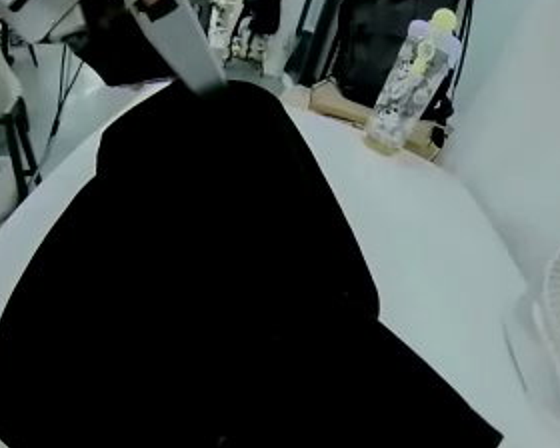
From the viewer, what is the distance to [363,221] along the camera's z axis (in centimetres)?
33.9

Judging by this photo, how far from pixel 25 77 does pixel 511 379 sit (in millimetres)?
4077

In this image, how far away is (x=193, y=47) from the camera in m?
0.180

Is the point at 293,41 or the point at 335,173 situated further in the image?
the point at 293,41

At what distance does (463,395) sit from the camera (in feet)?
0.641

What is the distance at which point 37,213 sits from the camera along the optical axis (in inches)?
8.13

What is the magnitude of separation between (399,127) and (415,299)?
12.91 inches

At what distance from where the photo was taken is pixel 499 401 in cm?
20.1

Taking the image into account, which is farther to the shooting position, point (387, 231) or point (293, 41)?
point (293, 41)

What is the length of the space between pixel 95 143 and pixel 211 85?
0.182 metres

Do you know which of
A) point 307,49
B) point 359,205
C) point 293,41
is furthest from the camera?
point 293,41

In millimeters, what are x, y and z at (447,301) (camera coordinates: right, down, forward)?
(171, 70, 280)

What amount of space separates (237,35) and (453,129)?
144.79 inches

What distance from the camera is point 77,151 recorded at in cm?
28.4

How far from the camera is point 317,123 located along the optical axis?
1.785 ft

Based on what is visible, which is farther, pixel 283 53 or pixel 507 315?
pixel 283 53

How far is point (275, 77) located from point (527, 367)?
392.2cm

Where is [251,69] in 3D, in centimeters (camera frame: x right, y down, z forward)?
(-32.7, -189.4, 368.3)

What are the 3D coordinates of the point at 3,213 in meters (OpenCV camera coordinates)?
(-0.650, -0.071, 0.579)

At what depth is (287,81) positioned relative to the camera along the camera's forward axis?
3495mm

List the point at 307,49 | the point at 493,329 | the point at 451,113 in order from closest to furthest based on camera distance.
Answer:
the point at 493,329 < the point at 451,113 < the point at 307,49

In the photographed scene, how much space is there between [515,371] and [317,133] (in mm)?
429

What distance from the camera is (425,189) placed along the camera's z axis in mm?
480
